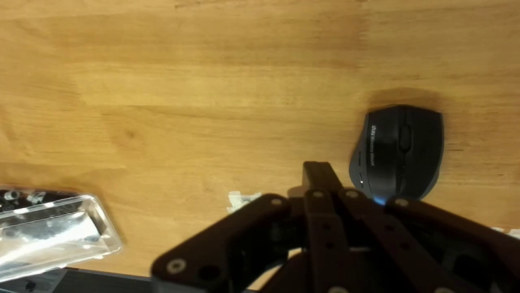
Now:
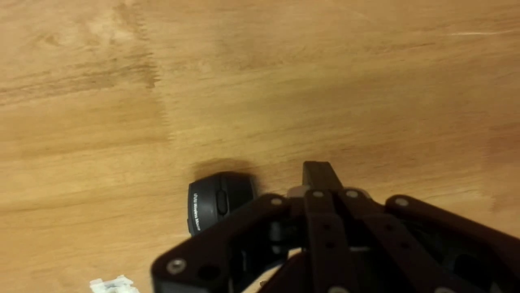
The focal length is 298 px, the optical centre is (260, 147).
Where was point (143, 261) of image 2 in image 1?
[282, 184]
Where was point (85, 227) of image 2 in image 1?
[241, 142]
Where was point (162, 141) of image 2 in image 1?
[349, 67]
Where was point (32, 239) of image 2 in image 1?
[191, 143]
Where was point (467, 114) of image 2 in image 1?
out of view
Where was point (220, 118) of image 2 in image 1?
[428, 49]
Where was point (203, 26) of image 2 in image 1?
out of view
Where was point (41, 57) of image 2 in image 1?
out of view
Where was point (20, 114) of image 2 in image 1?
[213, 15]
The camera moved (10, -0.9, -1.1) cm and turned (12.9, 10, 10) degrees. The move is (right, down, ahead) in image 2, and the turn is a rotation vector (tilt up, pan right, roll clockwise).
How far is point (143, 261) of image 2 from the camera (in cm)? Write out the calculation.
In image 1: (282, 184)
Lens distortion: small
Without the rotation = (282, 184) rotated by (-12.9, -10, -10) degrees = (242, 255)
Parallax in x = 242 - 143 = 99 px
Pixels from centre = 242 - 260 = -18 px
Depth = (focal length · move right - pixels from centre · move ahead) / parallax = (298 · 10 - (-18) · (-1.1)) / 99 = (2980 - 19.8) / 99 = 2960.2 / 99 = 29.9 cm
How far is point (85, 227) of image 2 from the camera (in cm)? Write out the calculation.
In image 1: (241, 142)
Lens distortion: small
Without the rotation = (241, 142) rotated by (-12.9, -10, -10) degrees = (192, 219)
Parallax in x = 192 - 85 = 107 px
Pixels from centre = 192 - 260 = -68 px
Depth = (focal length · move right - pixels from centre · move ahead) / parallax = (298 · 10 - (-68) · (-1.1)) / 107 = (2980 - 74.8) / 107 = 2905.2 / 107 = 27.2 cm
